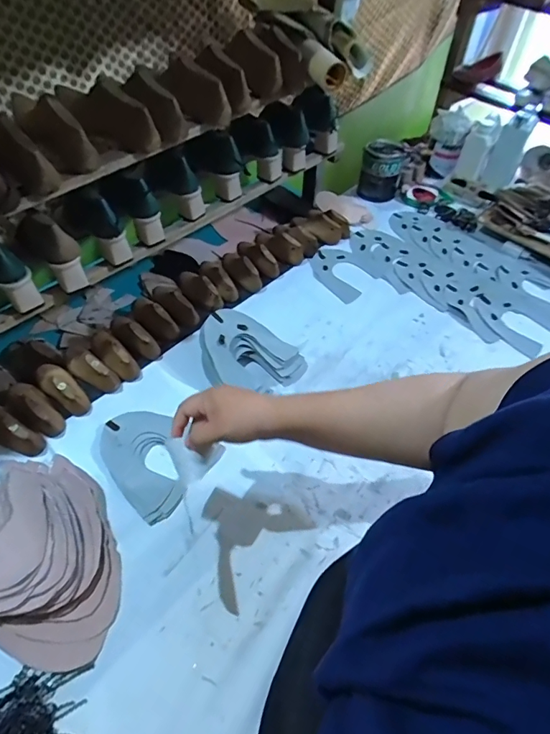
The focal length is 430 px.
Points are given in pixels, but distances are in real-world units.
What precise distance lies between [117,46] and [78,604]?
1.080m

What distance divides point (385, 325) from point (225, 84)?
553mm

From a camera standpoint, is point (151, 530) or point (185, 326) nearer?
point (151, 530)

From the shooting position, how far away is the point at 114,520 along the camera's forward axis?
0.661 m

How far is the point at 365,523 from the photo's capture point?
66.8 cm

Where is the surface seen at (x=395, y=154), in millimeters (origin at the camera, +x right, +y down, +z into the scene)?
(304, -536, 1093)

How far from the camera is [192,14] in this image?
1024 mm

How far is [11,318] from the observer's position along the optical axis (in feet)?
2.545

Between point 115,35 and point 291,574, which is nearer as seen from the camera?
point 291,574

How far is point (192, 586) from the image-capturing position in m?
0.618

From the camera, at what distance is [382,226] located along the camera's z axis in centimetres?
111.5

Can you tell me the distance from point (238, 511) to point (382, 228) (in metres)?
0.794

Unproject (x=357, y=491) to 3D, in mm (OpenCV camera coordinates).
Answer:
(135, 201, 706)

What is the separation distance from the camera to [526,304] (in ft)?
3.125

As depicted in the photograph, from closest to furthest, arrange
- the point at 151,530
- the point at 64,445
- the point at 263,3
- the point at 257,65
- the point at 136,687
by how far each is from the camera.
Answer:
1. the point at 136,687
2. the point at 151,530
3. the point at 64,445
4. the point at 257,65
5. the point at 263,3

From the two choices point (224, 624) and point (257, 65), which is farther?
point (257, 65)

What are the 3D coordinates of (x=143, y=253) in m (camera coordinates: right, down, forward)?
(-0.269, -0.234, 0.896)

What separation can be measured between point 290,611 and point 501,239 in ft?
3.153

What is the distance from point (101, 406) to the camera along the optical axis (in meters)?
0.784

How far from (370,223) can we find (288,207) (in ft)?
1.077

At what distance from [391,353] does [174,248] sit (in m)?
0.703

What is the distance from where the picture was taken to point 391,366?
86.4cm

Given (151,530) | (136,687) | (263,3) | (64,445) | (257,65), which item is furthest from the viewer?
(263,3)
